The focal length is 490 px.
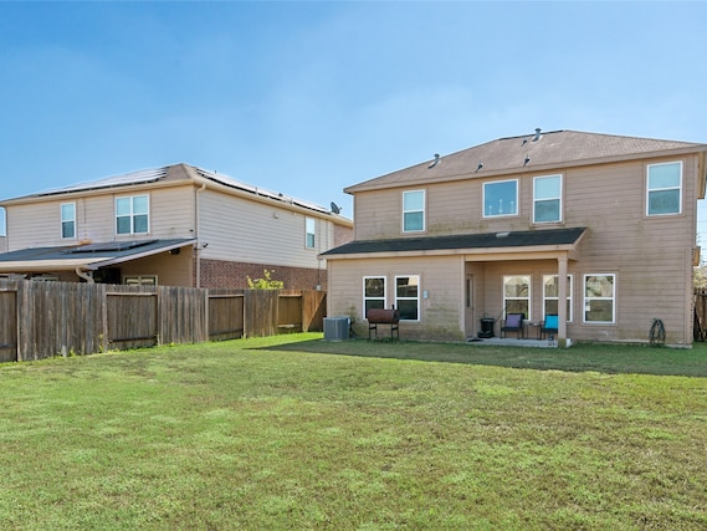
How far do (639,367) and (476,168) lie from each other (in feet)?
28.1

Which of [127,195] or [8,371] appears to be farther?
[127,195]

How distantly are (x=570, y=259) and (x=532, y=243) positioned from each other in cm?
116

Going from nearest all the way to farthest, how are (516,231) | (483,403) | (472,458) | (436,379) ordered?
1. (472,458)
2. (483,403)
3. (436,379)
4. (516,231)

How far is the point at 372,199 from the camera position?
17916mm

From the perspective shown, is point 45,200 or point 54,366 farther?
point 45,200

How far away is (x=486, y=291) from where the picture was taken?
15.9 metres

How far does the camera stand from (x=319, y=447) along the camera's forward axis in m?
4.60

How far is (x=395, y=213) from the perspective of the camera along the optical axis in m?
17.4

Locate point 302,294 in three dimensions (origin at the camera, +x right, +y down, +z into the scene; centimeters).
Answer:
(-209, 117, 1997)

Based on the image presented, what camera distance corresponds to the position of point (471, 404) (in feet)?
20.7

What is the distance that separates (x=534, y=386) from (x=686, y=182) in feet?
29.7

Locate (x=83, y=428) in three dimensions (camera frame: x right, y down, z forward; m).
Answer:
(-2.92, 1.76, 5.28)

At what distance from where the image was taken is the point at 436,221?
54.7 ft

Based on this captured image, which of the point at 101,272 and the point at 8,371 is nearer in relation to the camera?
the point at 8,371

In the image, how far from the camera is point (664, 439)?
476 cm

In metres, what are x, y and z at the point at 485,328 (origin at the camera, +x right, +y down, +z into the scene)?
(4.27, 2.06, 15.73)

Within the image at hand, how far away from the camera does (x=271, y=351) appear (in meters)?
12.6

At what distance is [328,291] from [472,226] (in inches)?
215

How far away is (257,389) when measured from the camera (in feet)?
24.1

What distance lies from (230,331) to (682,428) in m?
13.8

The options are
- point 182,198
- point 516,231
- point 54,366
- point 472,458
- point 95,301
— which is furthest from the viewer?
point 182,198

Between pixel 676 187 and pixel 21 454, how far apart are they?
1503 cm
